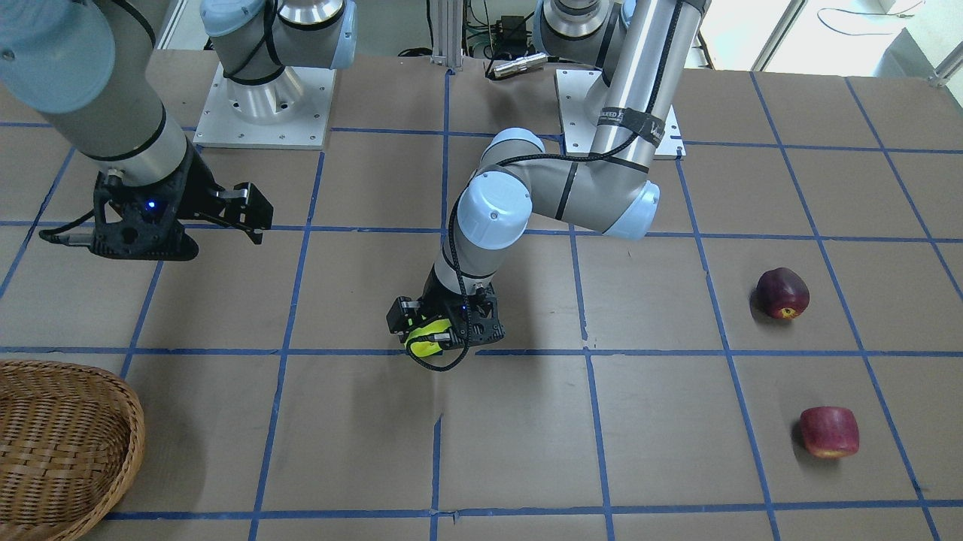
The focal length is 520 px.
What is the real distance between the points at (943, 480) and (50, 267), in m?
1.480
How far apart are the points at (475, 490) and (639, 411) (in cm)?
28.3
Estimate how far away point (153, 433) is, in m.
0.768
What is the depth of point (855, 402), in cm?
84.1
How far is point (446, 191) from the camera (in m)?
1.015
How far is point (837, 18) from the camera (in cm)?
267.6
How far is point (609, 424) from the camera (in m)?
0.805
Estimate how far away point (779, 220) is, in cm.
102.5
